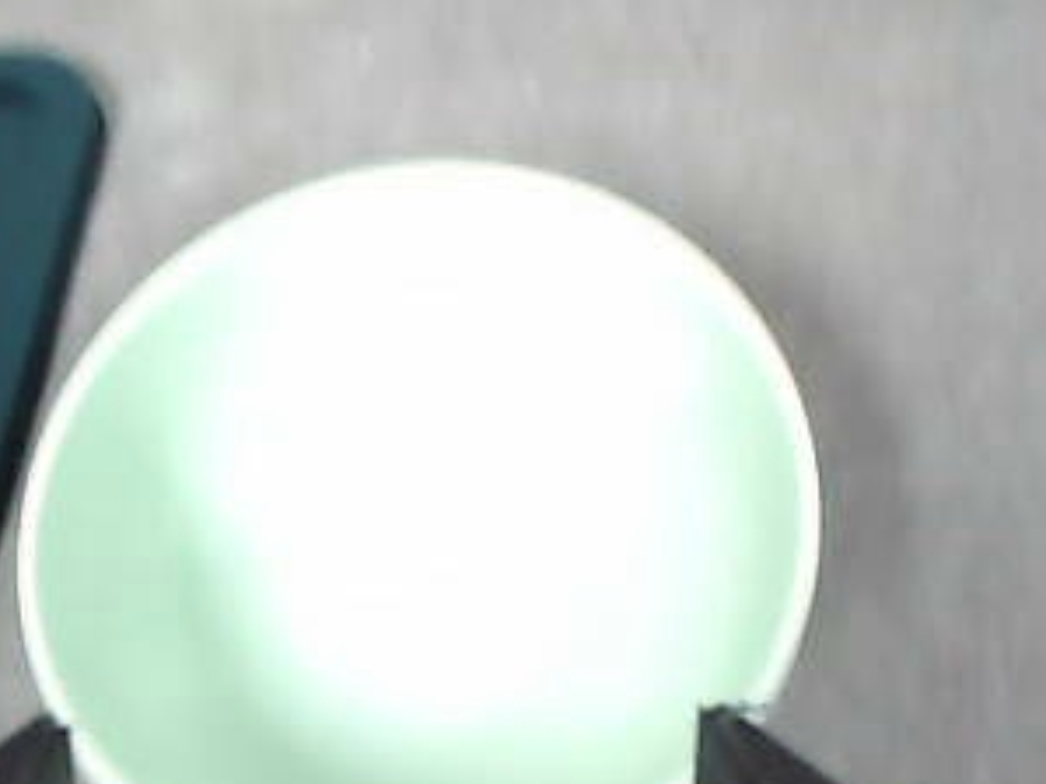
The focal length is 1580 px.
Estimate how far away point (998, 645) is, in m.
0.291
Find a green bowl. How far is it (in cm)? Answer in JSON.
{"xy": [421, 509], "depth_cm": 32.7}
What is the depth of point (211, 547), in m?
0.325
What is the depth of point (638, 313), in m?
0.298
